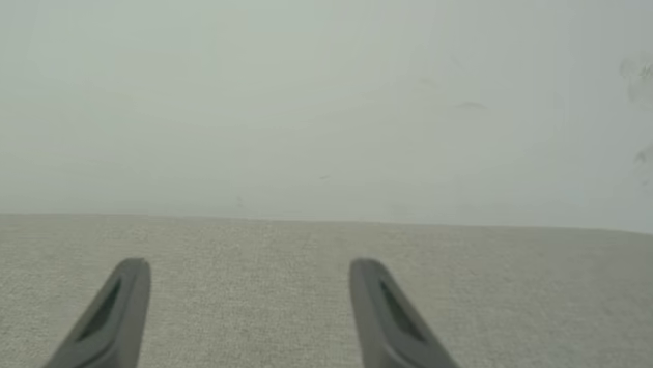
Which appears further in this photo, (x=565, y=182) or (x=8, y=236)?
(x=565, y=182)

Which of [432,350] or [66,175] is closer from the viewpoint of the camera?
[432,350]

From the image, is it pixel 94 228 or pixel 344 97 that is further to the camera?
pixel 344 97

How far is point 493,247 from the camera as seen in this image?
459mm

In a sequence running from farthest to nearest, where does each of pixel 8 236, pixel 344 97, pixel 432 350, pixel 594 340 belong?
1. pixel 344 97
2. pixel 8 236
3. pixel 594 340
4. pixel 432 350

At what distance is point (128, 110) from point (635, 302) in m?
0.55

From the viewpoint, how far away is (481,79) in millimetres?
603

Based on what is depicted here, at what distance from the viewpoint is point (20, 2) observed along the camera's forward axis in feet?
1.84

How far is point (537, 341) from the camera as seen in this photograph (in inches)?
13.34

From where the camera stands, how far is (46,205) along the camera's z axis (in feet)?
2.16

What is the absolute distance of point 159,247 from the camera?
16.76 inches

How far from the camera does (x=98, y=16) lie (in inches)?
22.45

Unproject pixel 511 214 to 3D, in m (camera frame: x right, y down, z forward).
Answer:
(0.225, 0.039, 0.666)

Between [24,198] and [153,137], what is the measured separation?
0.22 m

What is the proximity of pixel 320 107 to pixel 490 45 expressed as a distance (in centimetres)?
19.0

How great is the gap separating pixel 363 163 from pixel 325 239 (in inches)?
7.96

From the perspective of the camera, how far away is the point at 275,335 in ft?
1.06

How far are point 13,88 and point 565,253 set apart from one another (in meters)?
0.64

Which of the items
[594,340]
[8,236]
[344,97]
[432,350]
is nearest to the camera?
[432,350]

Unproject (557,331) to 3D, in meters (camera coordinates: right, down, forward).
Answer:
(0.152, 0.098, 0.351)

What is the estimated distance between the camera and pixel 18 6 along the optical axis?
564 mm

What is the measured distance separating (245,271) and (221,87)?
284mm

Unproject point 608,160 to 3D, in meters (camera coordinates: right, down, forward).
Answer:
(0.321, -0.025, 0.639)
